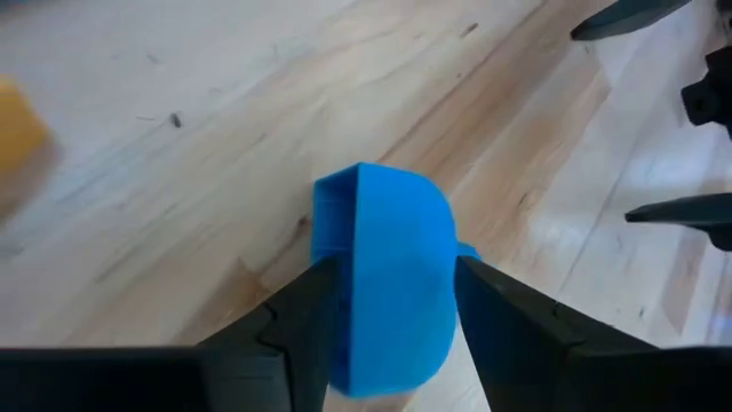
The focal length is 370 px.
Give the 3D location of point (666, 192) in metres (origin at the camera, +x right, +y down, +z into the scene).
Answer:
(0.234, -0.013, 0.287)

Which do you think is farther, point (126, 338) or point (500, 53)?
point (500, 53)

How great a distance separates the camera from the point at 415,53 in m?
0.16

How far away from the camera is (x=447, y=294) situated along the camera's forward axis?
0.366 feet

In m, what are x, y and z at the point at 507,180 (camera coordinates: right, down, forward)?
(0.071, -0.015, 0.188)

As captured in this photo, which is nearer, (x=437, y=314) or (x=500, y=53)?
(x=437, y=314)

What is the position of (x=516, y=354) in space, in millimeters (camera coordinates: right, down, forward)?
(29, 28, 71)

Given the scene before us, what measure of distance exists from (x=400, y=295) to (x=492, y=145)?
11.2 centimetres

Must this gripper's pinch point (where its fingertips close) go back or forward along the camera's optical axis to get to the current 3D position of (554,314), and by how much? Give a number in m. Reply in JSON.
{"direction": "back", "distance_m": 0.040}

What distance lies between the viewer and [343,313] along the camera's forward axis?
0.324 ft

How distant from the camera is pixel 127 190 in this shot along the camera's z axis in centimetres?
10.2

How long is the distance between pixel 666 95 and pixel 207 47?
1.172ft

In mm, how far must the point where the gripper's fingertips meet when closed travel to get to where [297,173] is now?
51

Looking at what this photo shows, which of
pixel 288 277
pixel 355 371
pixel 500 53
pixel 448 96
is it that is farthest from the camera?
pixel 500 53

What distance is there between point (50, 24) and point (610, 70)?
0.31 metres

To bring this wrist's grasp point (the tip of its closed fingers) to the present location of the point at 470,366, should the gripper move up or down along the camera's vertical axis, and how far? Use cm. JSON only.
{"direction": "down", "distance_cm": 5.0}

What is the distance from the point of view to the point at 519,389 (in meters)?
0.07

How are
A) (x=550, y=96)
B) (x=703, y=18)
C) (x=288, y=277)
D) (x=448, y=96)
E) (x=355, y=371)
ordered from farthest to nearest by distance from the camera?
1. (x=703, y=18)
2. (x=550, y=96)
3. (x=448, y=96)
4. (x=288, y=277)
5. (x=355, y=371)

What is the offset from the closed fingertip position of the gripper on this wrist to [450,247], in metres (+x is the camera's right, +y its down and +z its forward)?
(0.015, -0.007, 0.006)

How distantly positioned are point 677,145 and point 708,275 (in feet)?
0.38

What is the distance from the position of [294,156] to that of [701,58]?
44.2 centimetres

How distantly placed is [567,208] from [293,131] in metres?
0.17

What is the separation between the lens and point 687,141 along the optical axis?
0.32m

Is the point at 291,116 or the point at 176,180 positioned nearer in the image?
the point at 176,180

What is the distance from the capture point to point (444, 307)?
110 mm

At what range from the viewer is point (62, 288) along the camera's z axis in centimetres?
9.3

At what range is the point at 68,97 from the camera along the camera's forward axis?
0.320 feet
